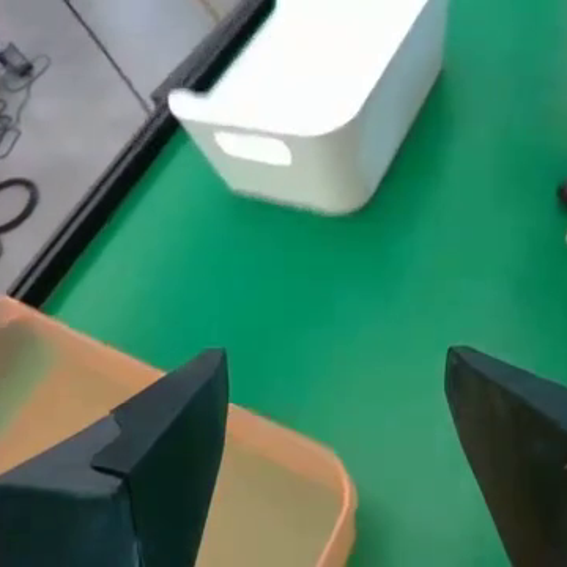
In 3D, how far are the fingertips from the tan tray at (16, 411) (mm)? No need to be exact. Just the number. 298
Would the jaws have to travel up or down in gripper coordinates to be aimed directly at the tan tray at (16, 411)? down
